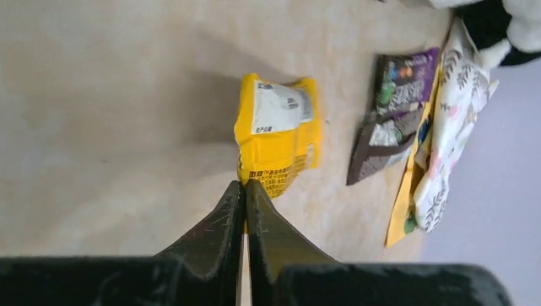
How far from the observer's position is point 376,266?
3.4 cm

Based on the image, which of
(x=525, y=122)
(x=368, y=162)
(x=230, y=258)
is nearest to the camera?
(x=230, y=258)

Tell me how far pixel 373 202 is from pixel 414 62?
15.8 centimetres

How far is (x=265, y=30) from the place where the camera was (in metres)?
0.208

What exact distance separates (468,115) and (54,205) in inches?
20.47

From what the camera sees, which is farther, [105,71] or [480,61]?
[480,61]

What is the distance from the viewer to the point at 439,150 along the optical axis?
472 millimetres

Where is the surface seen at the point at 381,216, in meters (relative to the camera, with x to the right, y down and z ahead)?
(0.134, 0.077, 0.453)

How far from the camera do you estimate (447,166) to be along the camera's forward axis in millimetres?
570

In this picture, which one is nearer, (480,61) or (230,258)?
(230,258)

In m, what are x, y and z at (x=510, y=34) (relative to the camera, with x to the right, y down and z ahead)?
(0.283, -0.140, 0.432)

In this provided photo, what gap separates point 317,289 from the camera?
3.2cm

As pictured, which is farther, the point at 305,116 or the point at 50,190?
the point at 305,116

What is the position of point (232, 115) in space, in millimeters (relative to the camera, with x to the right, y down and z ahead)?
(-22, -21, 206)

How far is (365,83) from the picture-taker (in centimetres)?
32.5

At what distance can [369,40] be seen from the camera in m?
0.310

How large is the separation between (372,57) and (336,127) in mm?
75

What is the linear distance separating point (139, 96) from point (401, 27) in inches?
11.32

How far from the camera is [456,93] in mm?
471

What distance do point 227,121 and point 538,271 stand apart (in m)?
0.652

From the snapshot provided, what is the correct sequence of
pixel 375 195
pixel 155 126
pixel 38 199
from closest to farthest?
pixel 38 199
pixel 155 126
pixel 375 195

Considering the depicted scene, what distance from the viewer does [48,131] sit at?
0.433ft

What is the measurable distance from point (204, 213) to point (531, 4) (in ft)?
1.302
